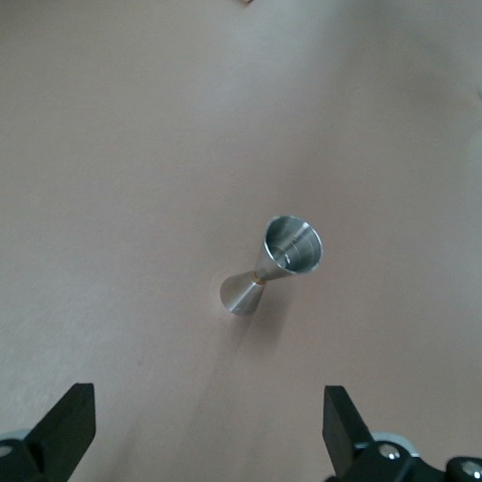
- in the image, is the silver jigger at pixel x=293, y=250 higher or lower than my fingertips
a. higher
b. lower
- a.
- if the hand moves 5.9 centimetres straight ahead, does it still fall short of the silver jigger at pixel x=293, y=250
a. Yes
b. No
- a.
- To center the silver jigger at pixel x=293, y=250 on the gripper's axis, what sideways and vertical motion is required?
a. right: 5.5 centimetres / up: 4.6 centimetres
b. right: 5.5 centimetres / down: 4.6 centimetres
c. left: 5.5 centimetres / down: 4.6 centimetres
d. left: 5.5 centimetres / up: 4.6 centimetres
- a.
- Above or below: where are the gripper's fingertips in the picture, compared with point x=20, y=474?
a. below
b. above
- b.
